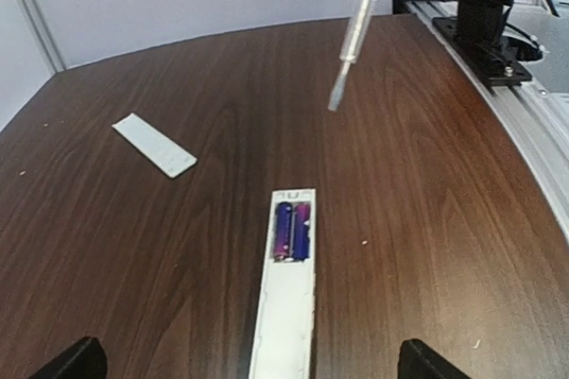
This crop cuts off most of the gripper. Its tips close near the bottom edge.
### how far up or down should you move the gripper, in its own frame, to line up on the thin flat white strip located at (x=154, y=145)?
down by 0.03 m

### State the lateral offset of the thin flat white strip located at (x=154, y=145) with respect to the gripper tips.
left by 0.10 m

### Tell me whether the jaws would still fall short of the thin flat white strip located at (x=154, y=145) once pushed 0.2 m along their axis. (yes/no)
yes

